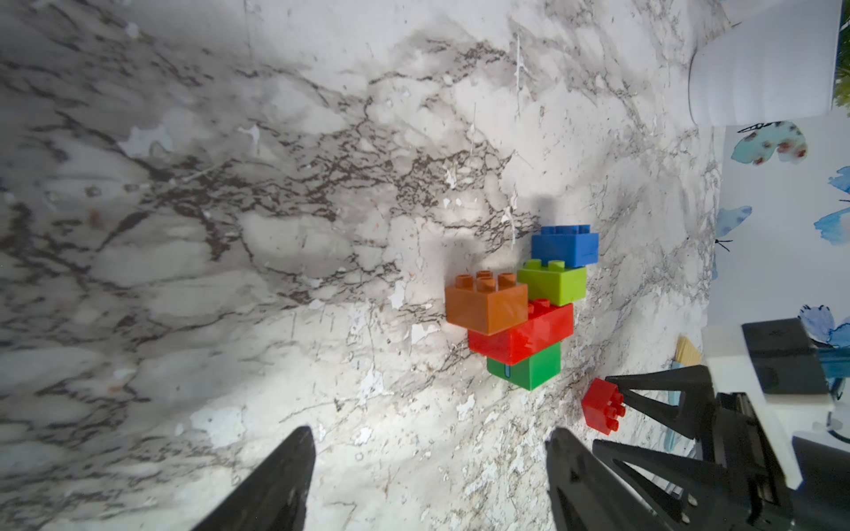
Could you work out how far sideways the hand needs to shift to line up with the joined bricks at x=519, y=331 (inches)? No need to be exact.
Best guess: 2 inches right.
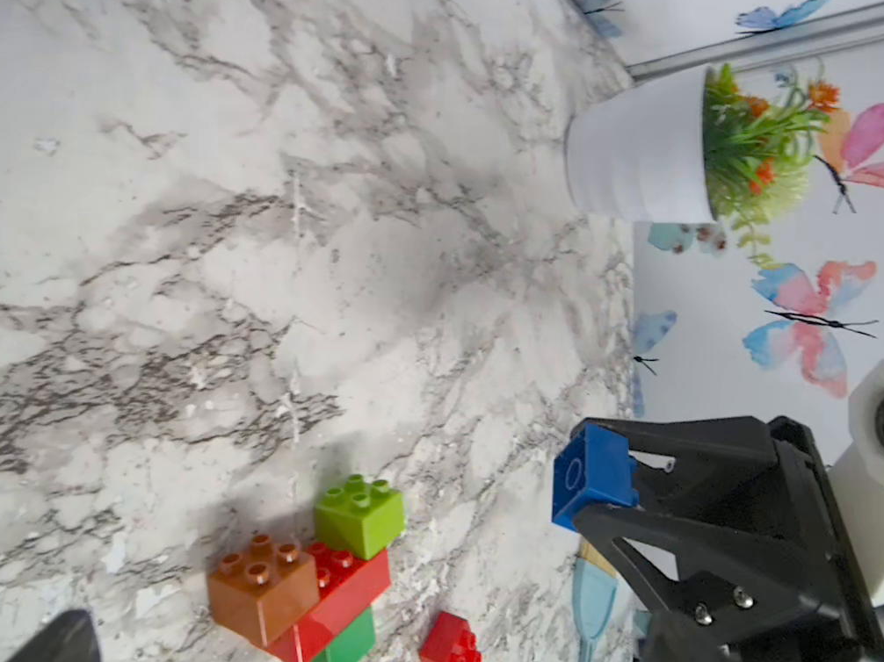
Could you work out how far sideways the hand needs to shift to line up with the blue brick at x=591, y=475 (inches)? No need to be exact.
Best guess: 3 inches right.
